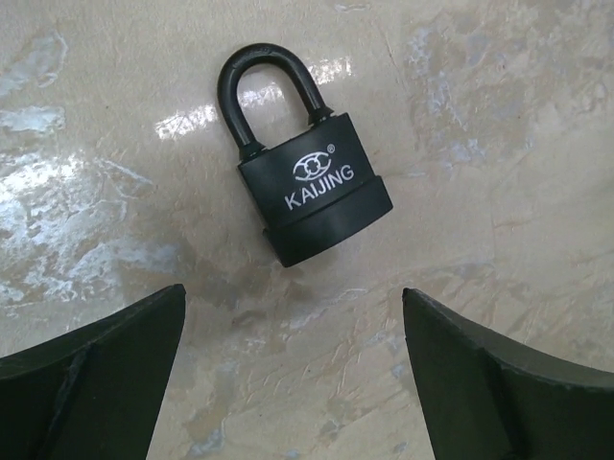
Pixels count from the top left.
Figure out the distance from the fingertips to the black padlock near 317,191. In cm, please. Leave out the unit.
4.3
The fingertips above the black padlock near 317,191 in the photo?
no
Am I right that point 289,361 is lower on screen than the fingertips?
yes
